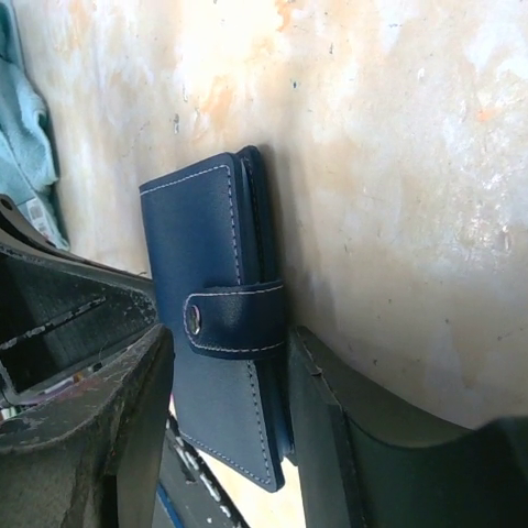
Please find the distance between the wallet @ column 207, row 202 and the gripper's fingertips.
41 mm, roughly.
